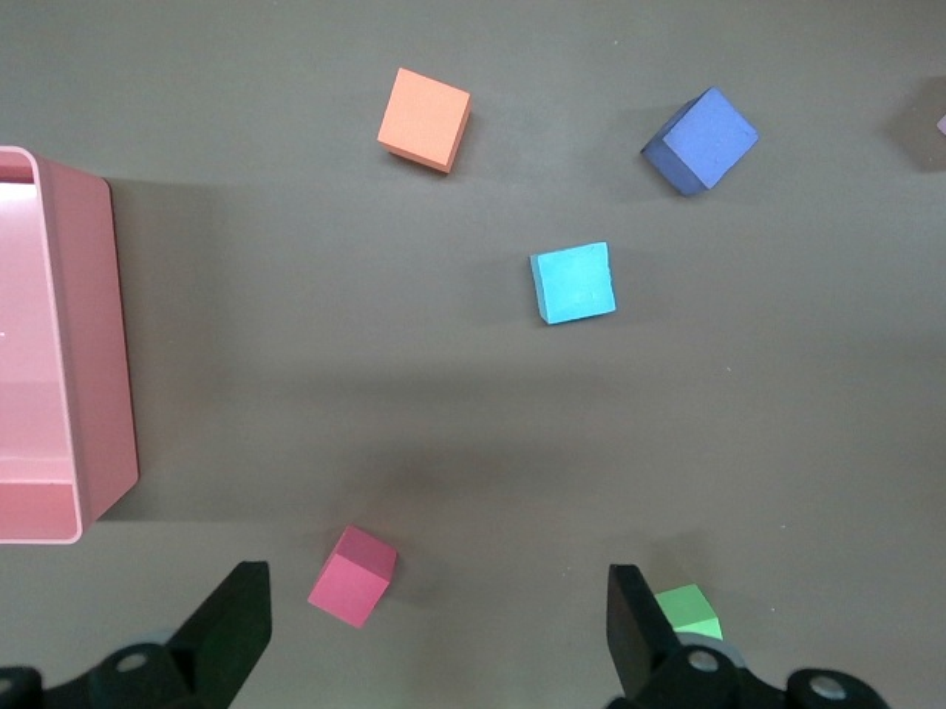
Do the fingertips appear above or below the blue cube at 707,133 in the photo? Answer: below
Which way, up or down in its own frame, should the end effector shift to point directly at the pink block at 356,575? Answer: down
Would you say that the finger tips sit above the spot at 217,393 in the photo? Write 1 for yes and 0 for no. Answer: 0
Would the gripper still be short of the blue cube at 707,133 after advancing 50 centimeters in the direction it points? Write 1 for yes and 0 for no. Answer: 0
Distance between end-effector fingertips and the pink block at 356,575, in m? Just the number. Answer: 0.415
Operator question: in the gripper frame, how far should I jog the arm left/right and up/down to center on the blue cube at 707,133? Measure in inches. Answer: 7.8 to the right and 8.7 up
